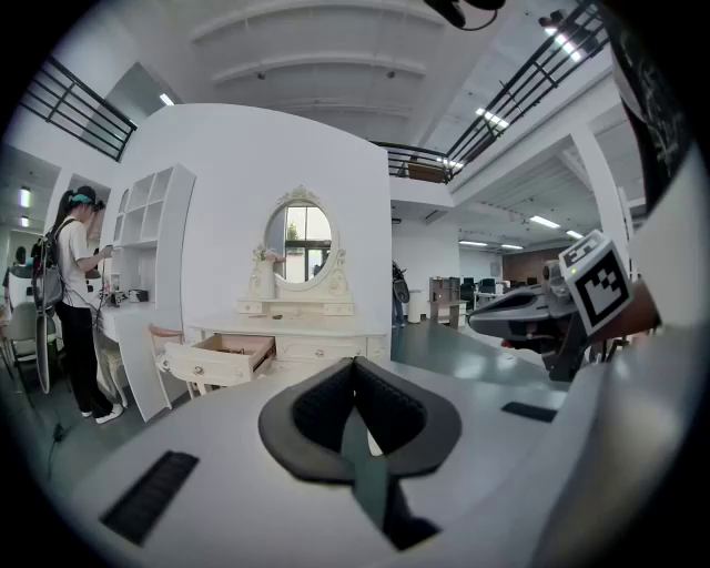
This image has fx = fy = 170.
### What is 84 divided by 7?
It's 12

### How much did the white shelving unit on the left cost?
The photo doesn't show what the shelving unit cost, so I can't tell.

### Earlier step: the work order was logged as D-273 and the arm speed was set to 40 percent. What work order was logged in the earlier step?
The work order was logged as D-273.

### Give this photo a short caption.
Gripper view of a cream dressing table

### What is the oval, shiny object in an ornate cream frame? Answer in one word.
Mirror

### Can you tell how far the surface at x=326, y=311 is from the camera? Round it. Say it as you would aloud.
ninety-six centimetres

